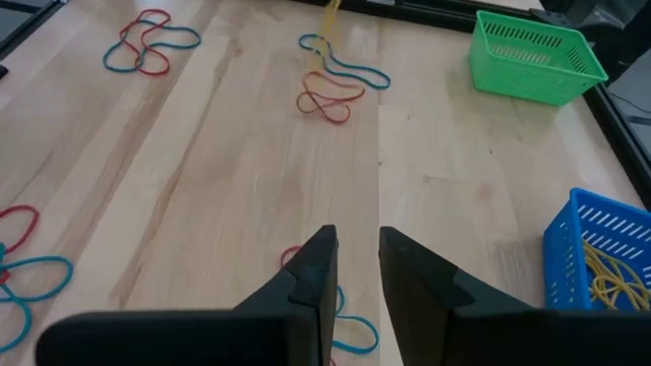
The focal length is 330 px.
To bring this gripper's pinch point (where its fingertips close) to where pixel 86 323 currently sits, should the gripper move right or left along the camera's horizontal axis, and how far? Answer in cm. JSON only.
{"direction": "left", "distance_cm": 3.6}

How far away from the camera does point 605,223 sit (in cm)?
29.2

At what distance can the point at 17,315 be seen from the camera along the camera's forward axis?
0.727ft

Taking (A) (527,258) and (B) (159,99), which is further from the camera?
(B) (159,99)

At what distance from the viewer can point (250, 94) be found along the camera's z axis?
1.233 feet

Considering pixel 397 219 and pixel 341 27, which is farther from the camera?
pixel 341 27

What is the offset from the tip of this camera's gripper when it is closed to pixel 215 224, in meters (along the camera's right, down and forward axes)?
(-0.105, 0.015, 0.170)

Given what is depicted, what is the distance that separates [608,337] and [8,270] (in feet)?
1.090

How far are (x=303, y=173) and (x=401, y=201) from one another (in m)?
0.099

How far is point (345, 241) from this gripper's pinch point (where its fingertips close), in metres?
0.181

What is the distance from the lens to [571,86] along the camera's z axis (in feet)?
1.351

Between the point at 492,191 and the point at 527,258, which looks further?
the point at 492,191

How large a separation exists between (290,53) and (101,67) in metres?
0.219

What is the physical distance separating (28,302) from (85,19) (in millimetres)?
357

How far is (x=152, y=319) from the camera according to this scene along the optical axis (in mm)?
34

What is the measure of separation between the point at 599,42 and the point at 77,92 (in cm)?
73.7

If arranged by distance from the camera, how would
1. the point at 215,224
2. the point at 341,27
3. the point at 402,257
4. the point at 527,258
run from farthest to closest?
the point at 341,27 → the point at 527,258 → the point at 215,224 → the point at 402,257

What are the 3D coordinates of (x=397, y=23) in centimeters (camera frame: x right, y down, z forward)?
(11.1, -25.2, 51.3)

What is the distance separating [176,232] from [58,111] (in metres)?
0.189

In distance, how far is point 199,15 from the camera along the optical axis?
45.1cm

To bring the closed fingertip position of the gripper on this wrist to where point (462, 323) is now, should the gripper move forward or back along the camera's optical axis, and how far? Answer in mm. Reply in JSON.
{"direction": "back", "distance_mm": 53}

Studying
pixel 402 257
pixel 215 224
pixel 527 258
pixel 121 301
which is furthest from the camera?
pixel 527 258

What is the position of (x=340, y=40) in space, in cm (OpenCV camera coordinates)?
(1.9, -20.4, 46.3)

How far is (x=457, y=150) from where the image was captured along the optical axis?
37.0 centimetres

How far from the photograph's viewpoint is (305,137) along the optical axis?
1.147 feet

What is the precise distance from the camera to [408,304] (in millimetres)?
79

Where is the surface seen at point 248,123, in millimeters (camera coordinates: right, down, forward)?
(-83, -65, 350)
